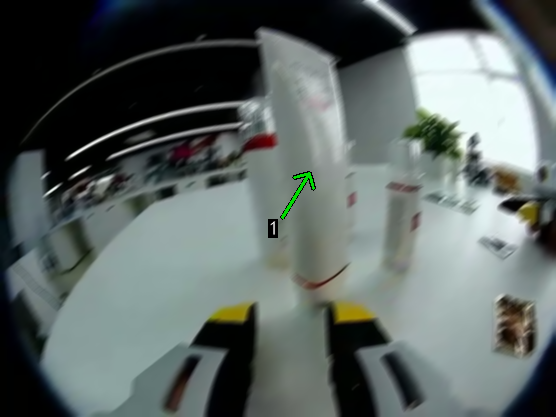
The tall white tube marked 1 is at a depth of 8.3 cm.
